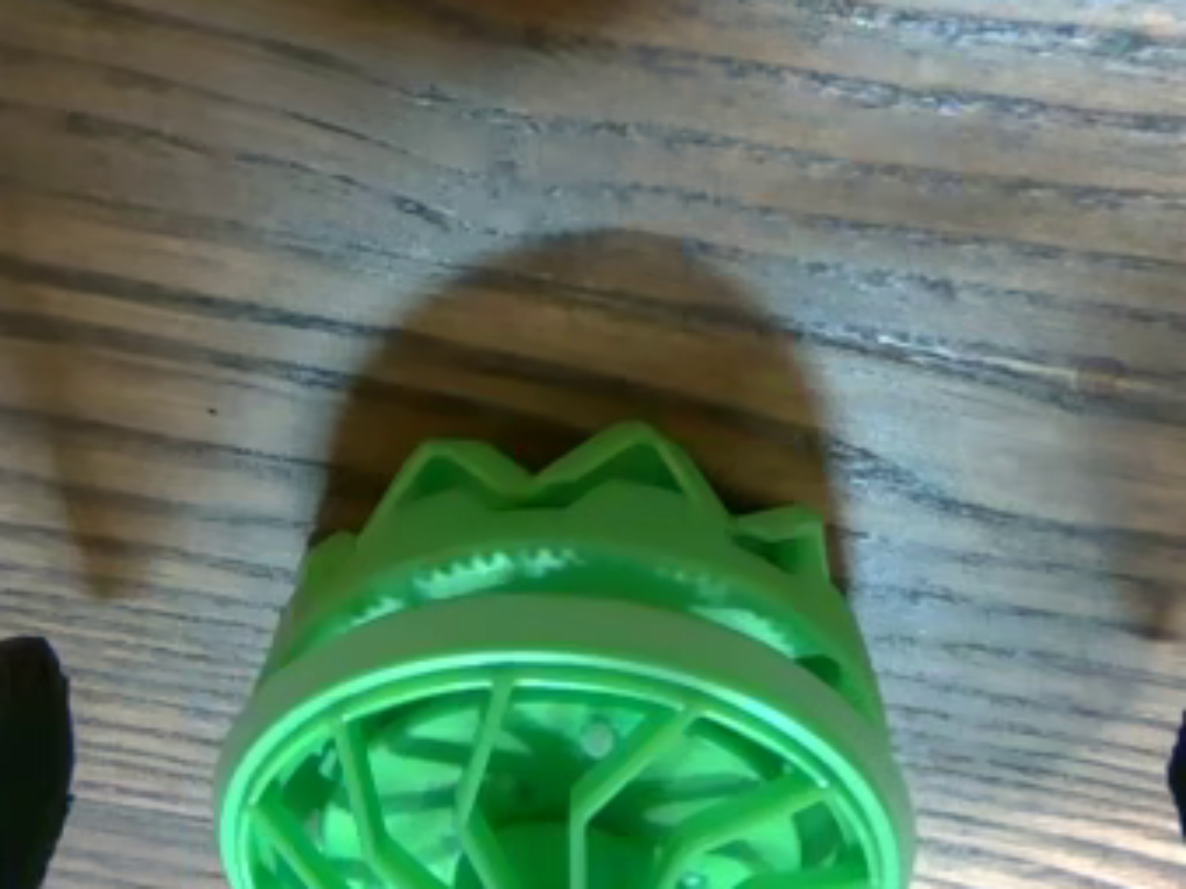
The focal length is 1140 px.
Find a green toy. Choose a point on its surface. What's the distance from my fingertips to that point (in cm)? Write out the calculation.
Where the fingertips would meet: pixel (616, 697), depth ≈ 9.5 cm
Green toy: pixel (561, 733), depth ≈ 7.6 cm
Ahead = object depth - fingertip depth = 7.6 - 9.5 = -1.9 cm
Right of the fingertips ≈ -0.4 cm
Down from the fingertips ≈ -0.4 cm
Straight-line distance = √(ahead² + right² + down²) = √((-1.9)² + (-0.4)² + (-0.4)²) = 2.0 cm
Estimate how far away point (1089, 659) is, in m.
0.10
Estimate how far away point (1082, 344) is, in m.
0.09
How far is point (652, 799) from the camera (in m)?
0.08
